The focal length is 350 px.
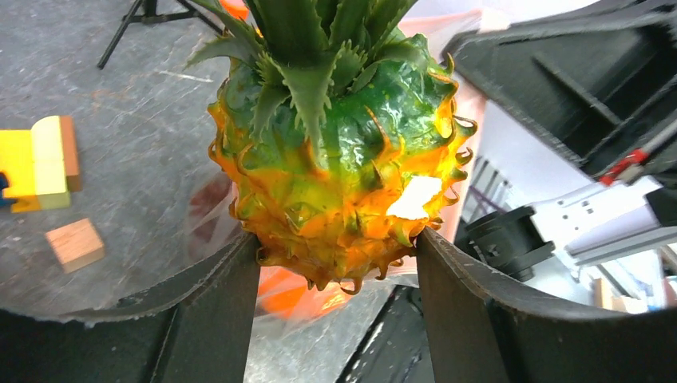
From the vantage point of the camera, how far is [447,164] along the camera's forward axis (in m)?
0.11

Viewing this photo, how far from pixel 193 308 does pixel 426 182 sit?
7.6 cm

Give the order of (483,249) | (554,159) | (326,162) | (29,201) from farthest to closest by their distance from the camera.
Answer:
(554,159) > (483,249) > (29,201) > (326,162)

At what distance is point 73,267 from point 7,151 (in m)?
0.11

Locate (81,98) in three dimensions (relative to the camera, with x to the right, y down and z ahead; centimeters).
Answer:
(-28.0, -10.0, 36.3)

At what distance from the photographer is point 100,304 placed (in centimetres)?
29.1

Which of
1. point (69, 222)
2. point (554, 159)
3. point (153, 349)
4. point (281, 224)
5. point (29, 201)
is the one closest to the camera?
point (153, 349)

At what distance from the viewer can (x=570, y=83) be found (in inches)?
5.85

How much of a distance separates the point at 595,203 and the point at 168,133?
1.668ft

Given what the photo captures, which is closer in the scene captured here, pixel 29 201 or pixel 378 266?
pixel 378 266

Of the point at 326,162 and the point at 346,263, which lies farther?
the point at 346,263

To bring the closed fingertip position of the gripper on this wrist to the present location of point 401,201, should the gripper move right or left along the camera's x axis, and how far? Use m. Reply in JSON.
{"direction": "right", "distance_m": 0.020}

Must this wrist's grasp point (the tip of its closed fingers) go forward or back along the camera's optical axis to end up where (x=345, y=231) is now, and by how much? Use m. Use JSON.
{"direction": "back", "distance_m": 0.042}

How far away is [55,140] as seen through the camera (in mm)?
303

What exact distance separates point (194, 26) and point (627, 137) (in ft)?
1.73

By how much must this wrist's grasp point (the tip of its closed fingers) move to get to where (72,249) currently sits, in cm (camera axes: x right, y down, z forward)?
(-21.7, 2.7, 12.6)

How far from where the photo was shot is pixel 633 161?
0.485 ft

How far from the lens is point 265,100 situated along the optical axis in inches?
3.86

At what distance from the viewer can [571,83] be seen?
0.15 m

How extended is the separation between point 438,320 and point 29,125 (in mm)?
409

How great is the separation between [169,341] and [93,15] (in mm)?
507

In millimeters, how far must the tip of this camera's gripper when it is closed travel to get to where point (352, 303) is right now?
288

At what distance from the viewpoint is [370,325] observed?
412mm

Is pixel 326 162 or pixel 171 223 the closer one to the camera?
pixel 326 162

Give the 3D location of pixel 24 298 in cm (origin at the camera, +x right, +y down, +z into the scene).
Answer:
(-25.2, 8.3, 26.9)

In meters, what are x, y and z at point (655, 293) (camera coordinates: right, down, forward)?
(0.755, 0.245, 0.830)

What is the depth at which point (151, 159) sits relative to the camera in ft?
1.22
